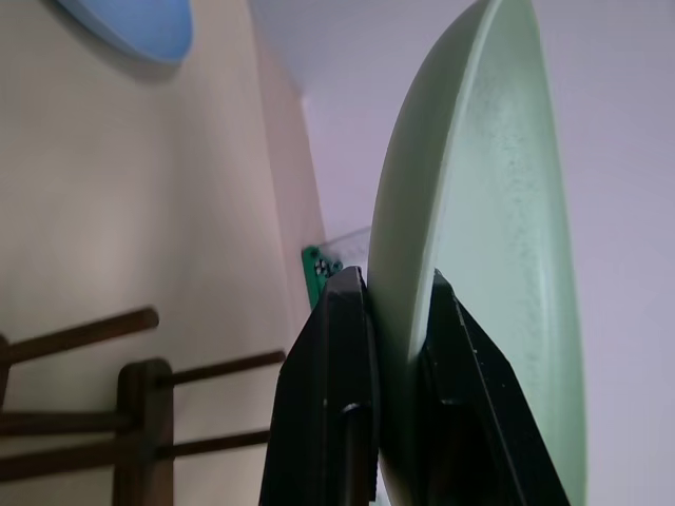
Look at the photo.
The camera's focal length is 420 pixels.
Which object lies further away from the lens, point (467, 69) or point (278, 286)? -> point (278, 286)
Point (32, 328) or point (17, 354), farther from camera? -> point (32, 328)
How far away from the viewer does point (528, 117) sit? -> about 17.9 cm
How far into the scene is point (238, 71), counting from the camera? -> about 50.7 cm
